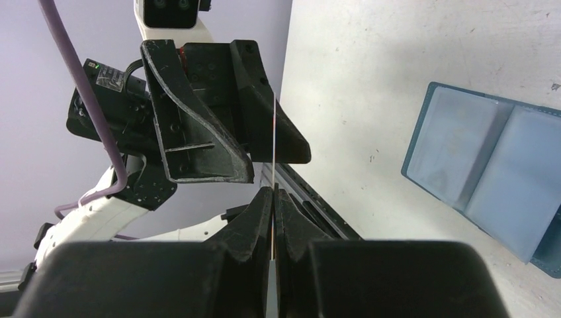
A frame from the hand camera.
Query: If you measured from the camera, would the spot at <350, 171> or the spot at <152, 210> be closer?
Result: the spot at <152, 210>
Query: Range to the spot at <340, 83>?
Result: 0.449 m
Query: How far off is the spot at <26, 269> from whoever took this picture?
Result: 0.377 m
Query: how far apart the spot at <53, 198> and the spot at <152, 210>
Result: 0.457 m
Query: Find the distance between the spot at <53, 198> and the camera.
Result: 0.640 m
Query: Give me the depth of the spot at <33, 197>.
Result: 0.627 m
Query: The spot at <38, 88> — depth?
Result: 0.563 m
